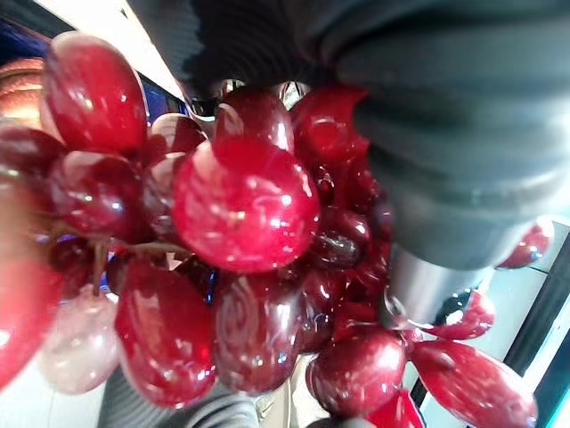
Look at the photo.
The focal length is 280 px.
From the point at (93, 52), how far is the point at (190, 60)? (Unit: centimetres) No need to be exact.
around 4 centimetres
what depth is the point at (94, 61) at
(Unit: centimetres) No need to be exact.
around 8 centimetres
Out of the point at (173, 55) and the point at (38, 366), which is closer in?
the point at (173, 55)
Compute the depth of the point at (118, 328) in camera coordinates. (Unit: centimetres) No need to be exact.
around 9 centimetres
From where this photo was taken, how far away is the point at (397, 237)? (Unit: centimetres) No need to be exact.
around 7 centimetres
Tell me the distance from the camera to the point at (190, 60). (Unit: centimetres) No need to be exact.
around 7 centimetres
How much distance separates the camera from the point at (93, 52)? (Unit: centimetres) No need to be exact.
around 9 centimetres
Any idea how far the point at (173, 55) is from the point at (397, 237)? (Unit: centimetres) No need to be exact.
around 7 centimetres
